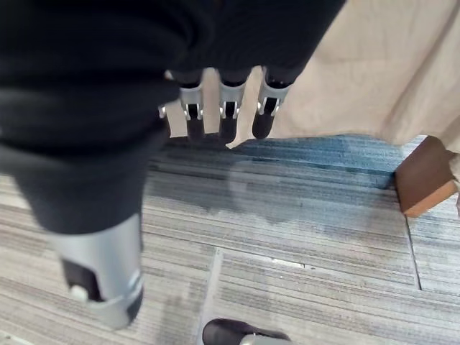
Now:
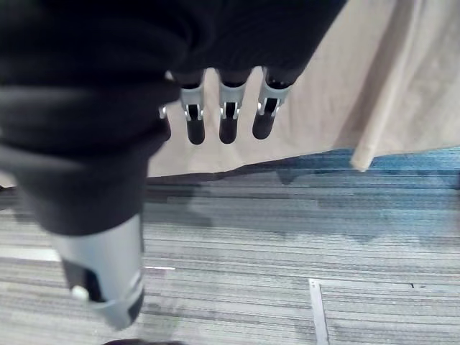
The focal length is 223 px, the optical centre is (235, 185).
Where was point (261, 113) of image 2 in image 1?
on the gripper
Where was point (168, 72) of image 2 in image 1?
on the gripper
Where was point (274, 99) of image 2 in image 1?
on the gripper
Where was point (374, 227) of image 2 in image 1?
on the gripper
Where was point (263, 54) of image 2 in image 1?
on the gripper
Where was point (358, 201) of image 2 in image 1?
on the gripper
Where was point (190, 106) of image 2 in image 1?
on the gripper
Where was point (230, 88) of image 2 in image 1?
on the gripper
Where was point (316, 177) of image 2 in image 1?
on the gripper
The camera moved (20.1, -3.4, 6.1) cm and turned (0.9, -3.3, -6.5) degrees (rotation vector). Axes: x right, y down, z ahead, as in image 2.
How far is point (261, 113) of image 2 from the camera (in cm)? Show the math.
Same point in image 1: it moves with the camera, so can't triangulate
Depth: about 16.0 cm
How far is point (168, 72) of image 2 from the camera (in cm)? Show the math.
Same point in image 1: it moves with the camera, so can't triangulate
Depth: about 9.9 cm
